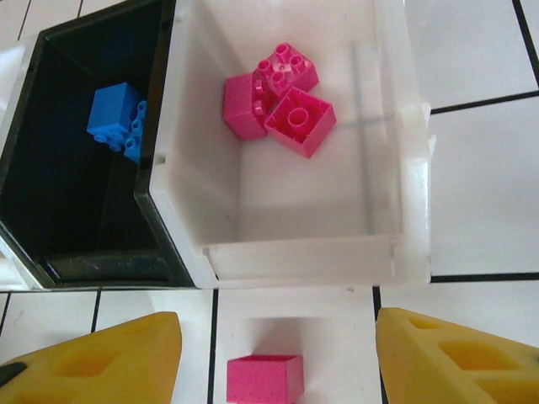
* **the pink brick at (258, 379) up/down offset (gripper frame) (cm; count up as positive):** -7
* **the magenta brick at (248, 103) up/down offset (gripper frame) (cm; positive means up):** +4
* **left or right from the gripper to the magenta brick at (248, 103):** left
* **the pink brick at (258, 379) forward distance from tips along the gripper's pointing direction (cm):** 4
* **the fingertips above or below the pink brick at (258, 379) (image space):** above
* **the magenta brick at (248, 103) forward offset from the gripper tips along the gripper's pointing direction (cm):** 15
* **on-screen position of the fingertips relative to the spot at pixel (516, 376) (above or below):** above
